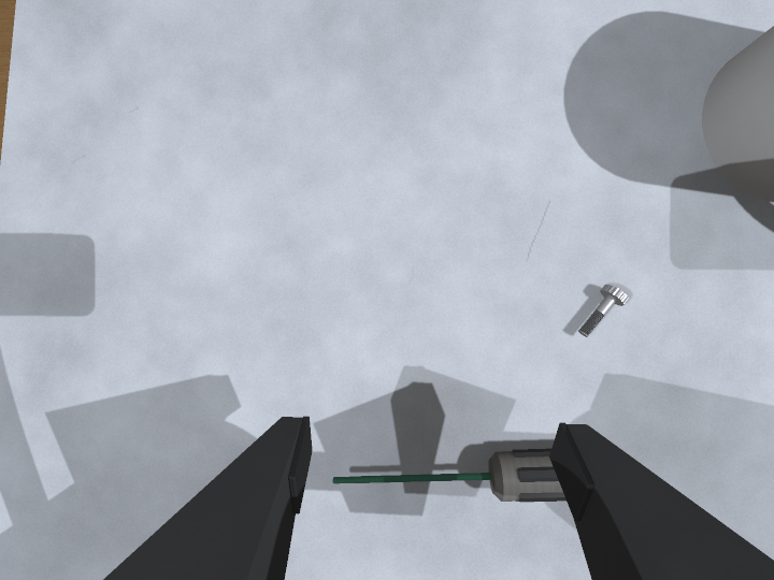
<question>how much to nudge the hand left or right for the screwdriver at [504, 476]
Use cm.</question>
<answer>That's 3.4 cm right.</answer>
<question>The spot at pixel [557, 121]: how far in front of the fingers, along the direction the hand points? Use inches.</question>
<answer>The spot at pixel [557, 121] is 4.7 in ahead.</answer>
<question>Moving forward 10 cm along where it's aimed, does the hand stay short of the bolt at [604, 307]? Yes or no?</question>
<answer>no</answer>
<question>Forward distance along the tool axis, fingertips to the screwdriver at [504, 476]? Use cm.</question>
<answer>1.7 cm more.</answer>
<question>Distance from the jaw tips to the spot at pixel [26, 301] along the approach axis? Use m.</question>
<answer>About 0.081 m along the axis.</answer>
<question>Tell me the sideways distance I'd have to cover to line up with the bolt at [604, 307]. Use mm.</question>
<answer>It comes to 84 mm right.</answer>
